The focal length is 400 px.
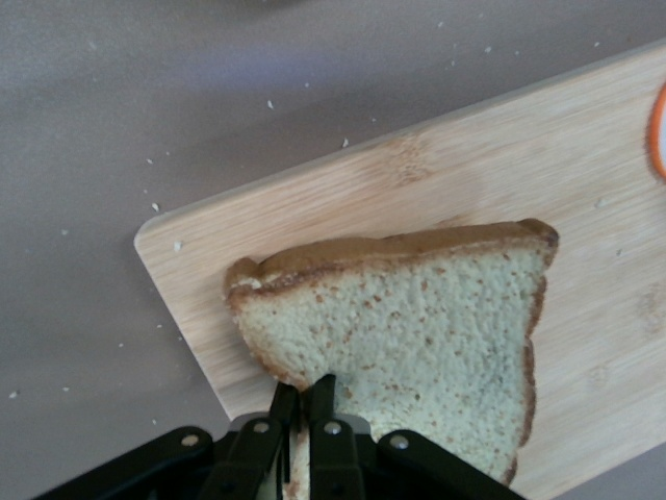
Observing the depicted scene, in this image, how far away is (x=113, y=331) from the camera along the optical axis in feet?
0.508

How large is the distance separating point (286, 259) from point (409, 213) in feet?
0.164

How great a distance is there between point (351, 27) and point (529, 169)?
8.7 centimetres

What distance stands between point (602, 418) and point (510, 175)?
16.7 cm

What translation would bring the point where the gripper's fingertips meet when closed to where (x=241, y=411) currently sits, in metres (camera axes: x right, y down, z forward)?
(-0.028, 0.006, 0.001)

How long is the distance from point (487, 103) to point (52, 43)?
14.7 centimetres

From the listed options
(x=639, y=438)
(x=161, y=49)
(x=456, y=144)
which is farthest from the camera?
(x=639, y=438)

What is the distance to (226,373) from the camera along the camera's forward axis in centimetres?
15.7

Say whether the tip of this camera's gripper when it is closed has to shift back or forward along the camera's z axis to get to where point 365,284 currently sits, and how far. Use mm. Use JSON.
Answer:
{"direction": "back", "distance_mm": 25}

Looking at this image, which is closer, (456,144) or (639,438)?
(456,144)

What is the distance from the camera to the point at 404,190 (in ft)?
0.488

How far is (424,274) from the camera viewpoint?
0.140 meters

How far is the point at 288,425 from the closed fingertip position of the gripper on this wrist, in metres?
0.035

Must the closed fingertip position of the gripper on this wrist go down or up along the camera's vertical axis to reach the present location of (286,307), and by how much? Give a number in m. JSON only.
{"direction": "up", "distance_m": 0.041}

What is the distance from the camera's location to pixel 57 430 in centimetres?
16.3

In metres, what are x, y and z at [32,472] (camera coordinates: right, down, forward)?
(-0.126, 0.092, 0.167)

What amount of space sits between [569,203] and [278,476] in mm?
153

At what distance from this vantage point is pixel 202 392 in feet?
0.570

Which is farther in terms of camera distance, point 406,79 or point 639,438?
point 639,438

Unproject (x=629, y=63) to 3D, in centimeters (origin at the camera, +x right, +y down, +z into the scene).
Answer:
(11.4, -7.3, 15.5)

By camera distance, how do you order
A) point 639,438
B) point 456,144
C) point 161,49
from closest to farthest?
point 161,49 < point 456,144 < point 639,438

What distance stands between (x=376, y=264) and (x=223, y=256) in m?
0.053

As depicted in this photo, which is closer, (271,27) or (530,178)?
(271,27)

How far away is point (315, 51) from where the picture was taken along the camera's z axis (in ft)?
0.456

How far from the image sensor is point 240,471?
92mm

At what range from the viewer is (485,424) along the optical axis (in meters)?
0.166

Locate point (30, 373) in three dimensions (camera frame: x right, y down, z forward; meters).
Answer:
(-0.116, 0.046, 0.152)
